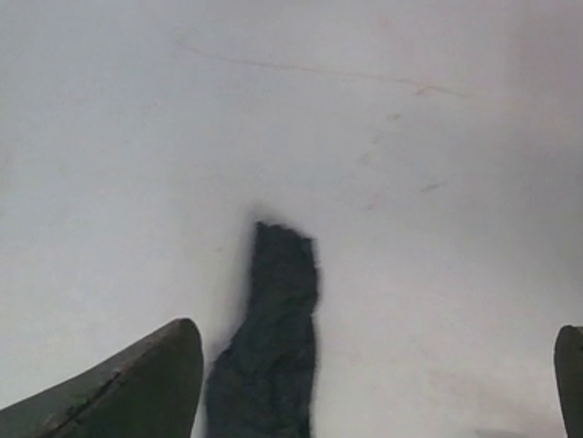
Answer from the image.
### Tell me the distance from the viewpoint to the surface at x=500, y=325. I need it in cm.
approx. 31.4cm

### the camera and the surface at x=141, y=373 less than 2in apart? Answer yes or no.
no

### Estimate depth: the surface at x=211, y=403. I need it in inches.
approx. 10.8in

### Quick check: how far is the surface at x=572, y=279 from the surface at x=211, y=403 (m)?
approx. 0.191m

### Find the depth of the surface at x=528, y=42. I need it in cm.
approx. 34.5cm

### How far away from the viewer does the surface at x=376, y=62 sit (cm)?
approx. 32.4cm

